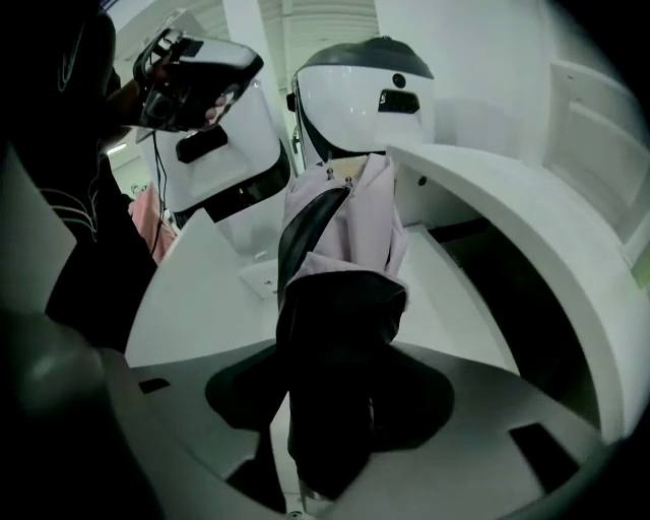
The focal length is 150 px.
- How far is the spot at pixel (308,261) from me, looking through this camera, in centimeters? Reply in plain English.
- From the lens, the spot at pixel (308,261) is about 7 centimeters away.
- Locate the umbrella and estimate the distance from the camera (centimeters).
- (345,235), 7 centimeters
